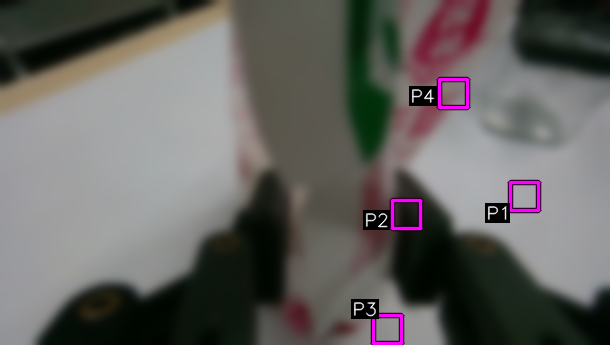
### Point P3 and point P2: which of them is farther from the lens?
point P3

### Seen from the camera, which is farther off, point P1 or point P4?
point P1

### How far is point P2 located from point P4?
5.1 centimetres

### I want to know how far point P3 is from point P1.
14.7 centimetres

